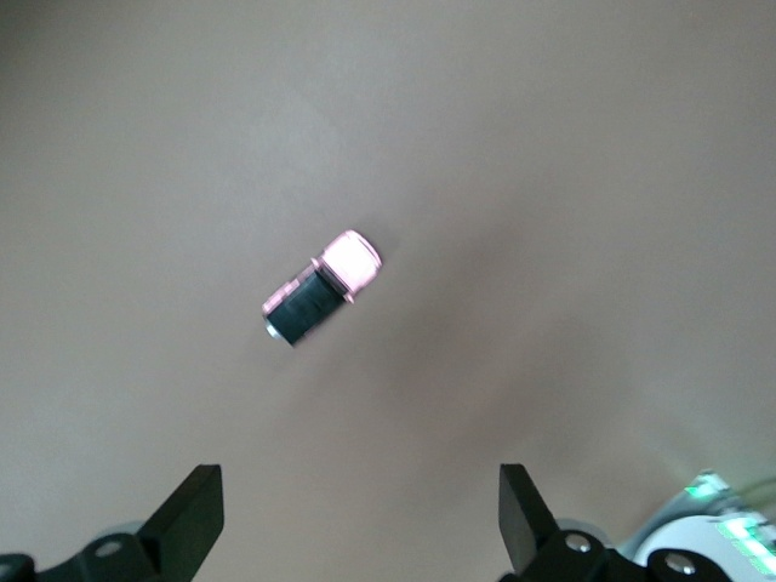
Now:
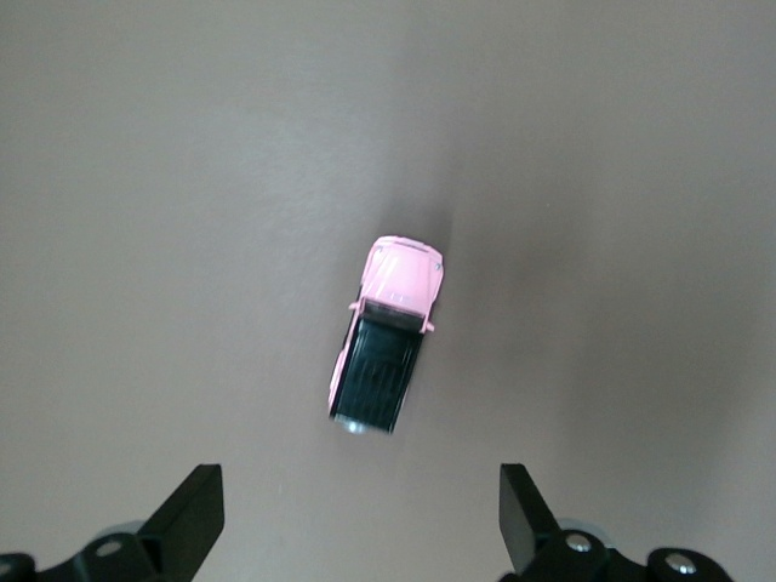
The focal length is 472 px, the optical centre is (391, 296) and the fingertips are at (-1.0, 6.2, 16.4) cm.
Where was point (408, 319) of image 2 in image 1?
[340, 287]
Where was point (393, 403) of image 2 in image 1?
[303, 329]
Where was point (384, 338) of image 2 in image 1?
[322, 289]
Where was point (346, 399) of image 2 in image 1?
[277, 312]
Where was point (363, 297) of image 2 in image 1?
[321, 258]
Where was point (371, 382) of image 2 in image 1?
[298, 310]
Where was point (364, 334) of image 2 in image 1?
[310, 280]
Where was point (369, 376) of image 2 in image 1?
[299, 305]
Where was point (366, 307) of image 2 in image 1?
[321, 265]
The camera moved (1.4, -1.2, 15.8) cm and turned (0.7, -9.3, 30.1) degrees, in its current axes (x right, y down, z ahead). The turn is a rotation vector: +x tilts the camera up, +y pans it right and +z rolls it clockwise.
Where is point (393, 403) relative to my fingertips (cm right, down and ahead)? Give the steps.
Match in image 1: (303, 329)
Lens distortion: small
With the camera's turn undone = (303, 329) rotated by (-0.7, 9.3, -30.1) degrees = (407, 354)
Parallax in y = 354 - 403 = -49 px
Pixels from centre = 354 - 296 = 58 px
Depth = (focal length * move down - pixels from centre * move ahead) / parallax = (472 * (-1.2) - 58 * 15.8) / (-49) = (-566.4 - 916.4) / (-49) = -1482.8 / (-49) = 30.3 cm
Right of the camera = (x - centre x) * depth / focal length = (393 - 391) * 30.3 / 472 = 0.1 cm
Down from the camera = (y - centre y) * depth / focal length = (403 - 296) * 30.3 / 472 = 6.9 cm
Offset = (right, down, depth) - fingertips = (0.1, 6.9, 30.3) - (-1.0, 6.2, 16.4) = (1.1, 0.7, 13.9) cm
Would closing now pinch that exact spot? no
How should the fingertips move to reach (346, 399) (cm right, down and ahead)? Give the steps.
Match in image 1: (277, 312)
Lens distortion: small
With the camera's turn undone = (277, 312) rotated by (-0.7, 9.3, -30.1) degrees = (376, 352)
Parallax in y = 352 - 399 = -47 px
Pixels from centre = 352 - 296 = 56 px
Depth = (focal length * move down - pixels from centre * move ahead) / parallax = (472 * (-1.2) - 56 * 15.8) / (-47) = (-566.4 - 884.8) / (-47) = -1451.2 / (-47) = 30.9 cm
Right of the camera = (x - centre x) * depth / focal length = (346 - 391) * 30.9 / 472 = -2.9 cm
Down from the camera = (y - centre y) * depth / focal length = (399 - 296) * 30.9 / 472 = 6.7 cm
Offset = (right, down, depth) - fingertips = (-2.9, 6.7, 30.9) - (-1.0, 6.2, 16.4) = (-1.9, 0.5, 14.5) cm
Would closing now pinch that exact spot? no
